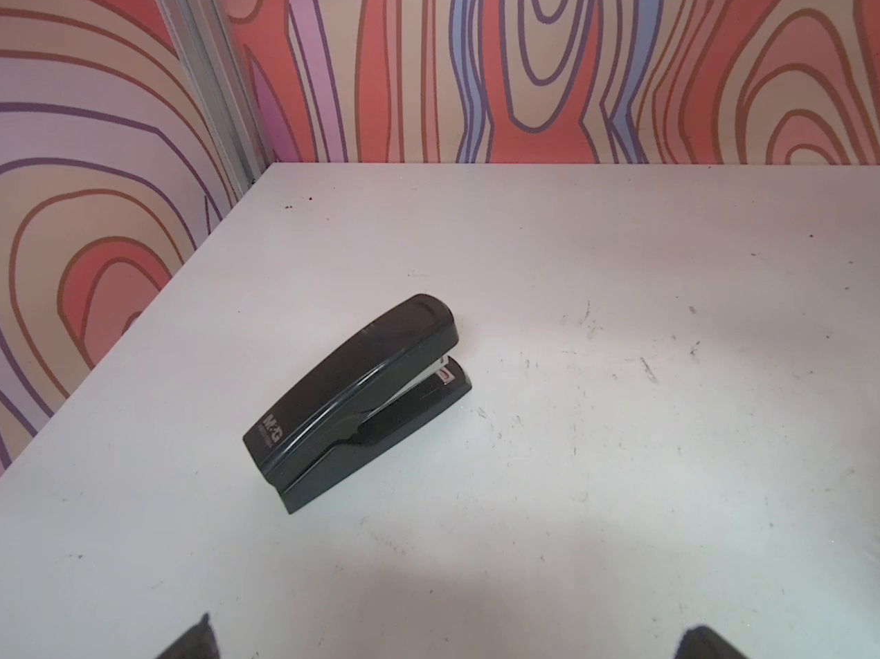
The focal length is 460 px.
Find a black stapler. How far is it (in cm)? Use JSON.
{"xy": [383, 385], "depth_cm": 19.4}
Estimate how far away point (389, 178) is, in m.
0.387
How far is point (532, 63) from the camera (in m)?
0.366
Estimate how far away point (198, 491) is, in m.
0.214
